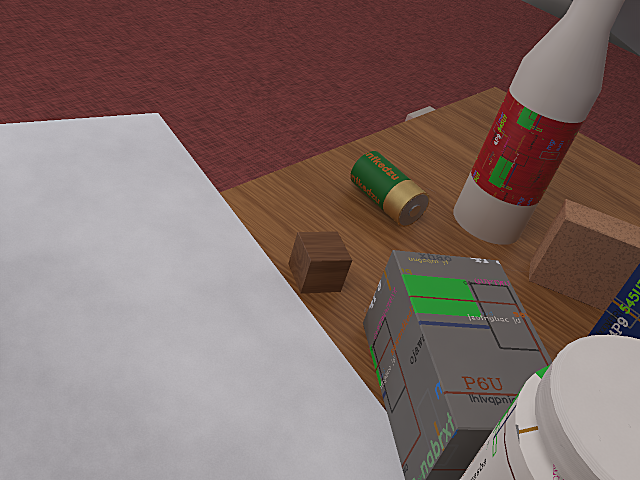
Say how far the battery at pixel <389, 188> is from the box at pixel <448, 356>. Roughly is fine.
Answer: 210 millimeters
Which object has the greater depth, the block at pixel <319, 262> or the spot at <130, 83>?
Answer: the spot at <130, 83>
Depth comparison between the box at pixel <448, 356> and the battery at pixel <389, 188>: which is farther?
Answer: the battery
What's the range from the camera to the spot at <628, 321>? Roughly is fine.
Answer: 380 millimeters
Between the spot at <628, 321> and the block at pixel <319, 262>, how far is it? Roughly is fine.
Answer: 185 millimeters
